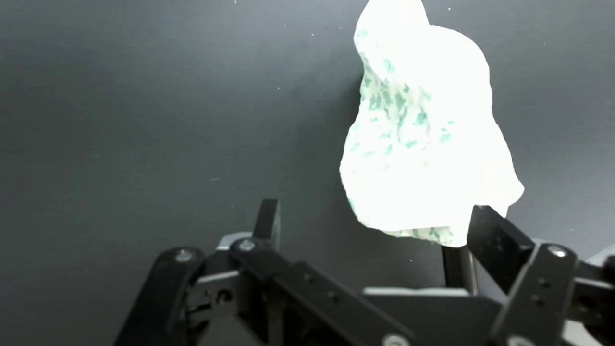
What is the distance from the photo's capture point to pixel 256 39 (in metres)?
0.369

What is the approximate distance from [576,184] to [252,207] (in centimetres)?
37.4

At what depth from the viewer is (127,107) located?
1.297 feet

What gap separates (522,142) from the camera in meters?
0.389

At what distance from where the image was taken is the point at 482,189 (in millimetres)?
198

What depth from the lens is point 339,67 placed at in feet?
1.227

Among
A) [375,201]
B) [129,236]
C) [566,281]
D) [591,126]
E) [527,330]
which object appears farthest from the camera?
[129,236]

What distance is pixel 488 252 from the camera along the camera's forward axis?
14.3 centimetres

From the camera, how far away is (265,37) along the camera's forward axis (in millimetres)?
368

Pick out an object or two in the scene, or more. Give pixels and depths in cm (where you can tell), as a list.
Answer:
- matte black tabletop [168,120]: 39.7 cm
- dark rod [460,269]

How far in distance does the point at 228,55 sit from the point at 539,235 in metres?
0.413

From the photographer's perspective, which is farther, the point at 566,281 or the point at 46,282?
the point at 46,282

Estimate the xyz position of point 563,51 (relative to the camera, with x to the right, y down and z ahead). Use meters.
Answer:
(0.260, -0.126, 0.361)

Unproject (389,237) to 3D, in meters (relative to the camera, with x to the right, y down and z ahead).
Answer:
(0.097, 0.076, 0.428)

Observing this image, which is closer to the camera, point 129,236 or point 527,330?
point 527,330

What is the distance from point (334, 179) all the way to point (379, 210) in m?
0.200

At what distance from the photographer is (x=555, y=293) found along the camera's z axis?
0.088 metres

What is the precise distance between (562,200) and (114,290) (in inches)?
22.22
